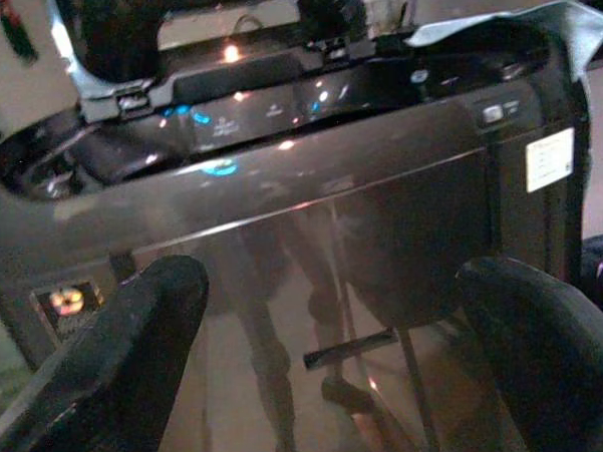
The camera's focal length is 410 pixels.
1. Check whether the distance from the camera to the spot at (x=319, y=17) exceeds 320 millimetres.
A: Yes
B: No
A
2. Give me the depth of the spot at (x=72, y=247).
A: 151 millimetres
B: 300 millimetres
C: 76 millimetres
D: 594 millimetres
B
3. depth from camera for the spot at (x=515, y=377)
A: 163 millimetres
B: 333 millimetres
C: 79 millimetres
C
